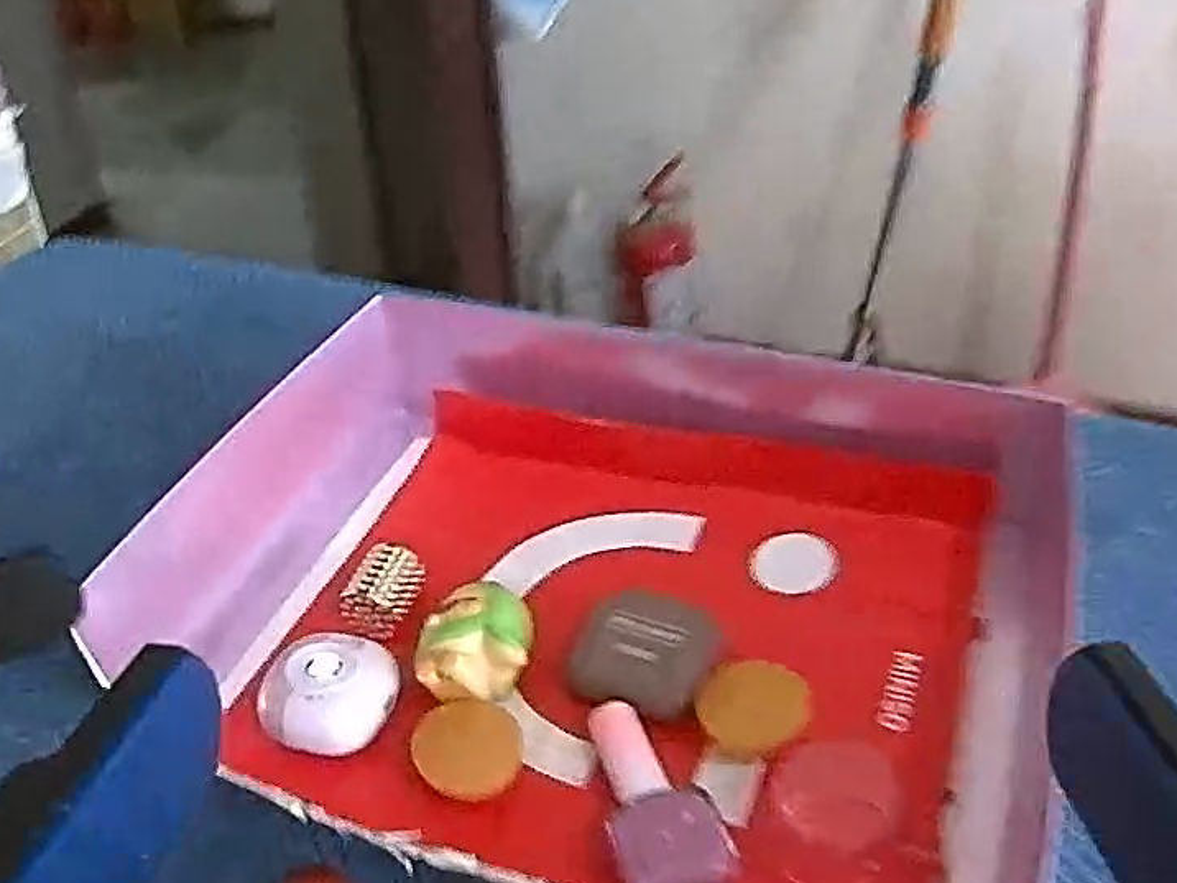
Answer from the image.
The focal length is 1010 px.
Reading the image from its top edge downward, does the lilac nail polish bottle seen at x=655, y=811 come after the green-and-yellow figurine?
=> Yes.
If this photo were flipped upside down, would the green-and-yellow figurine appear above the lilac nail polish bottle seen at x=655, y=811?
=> No.
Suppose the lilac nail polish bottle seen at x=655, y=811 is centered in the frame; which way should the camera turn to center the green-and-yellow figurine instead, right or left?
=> Left.
